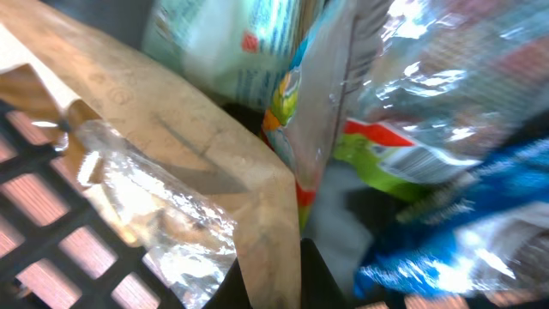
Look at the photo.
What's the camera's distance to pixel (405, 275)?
around 11.1 centimeters
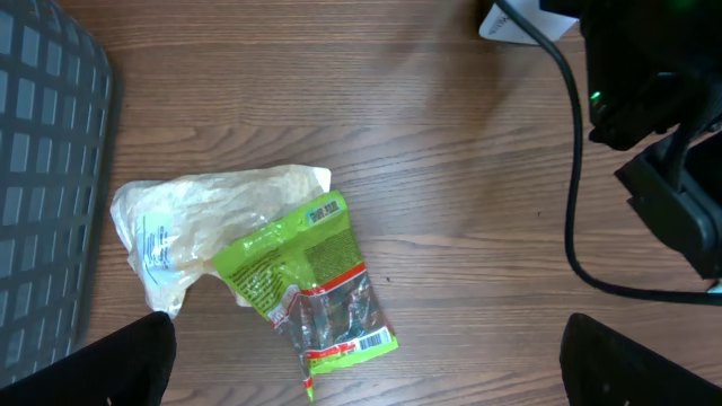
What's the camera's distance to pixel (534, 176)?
around 41.7 centimeters
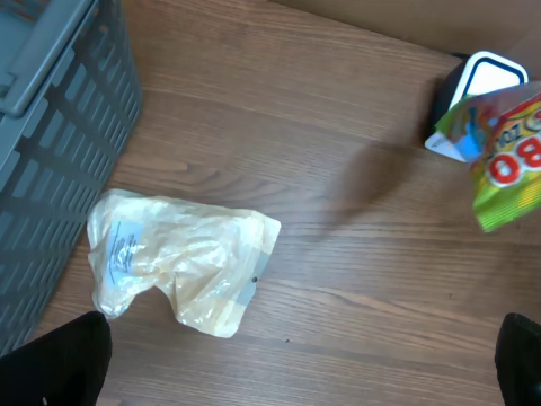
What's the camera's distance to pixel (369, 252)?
around 48.2 centimeters
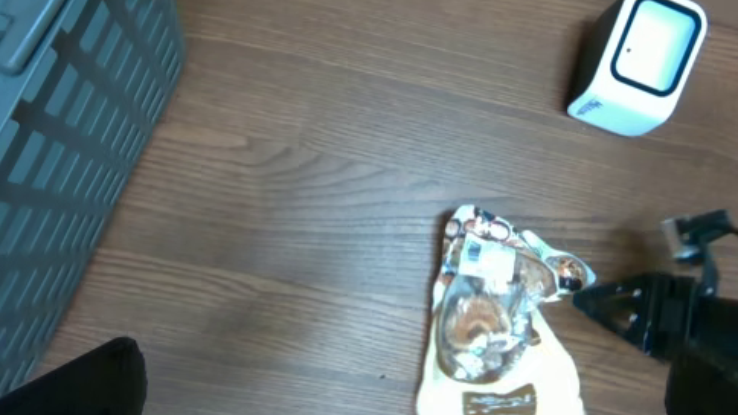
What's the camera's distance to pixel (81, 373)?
around 8.2 centimeters
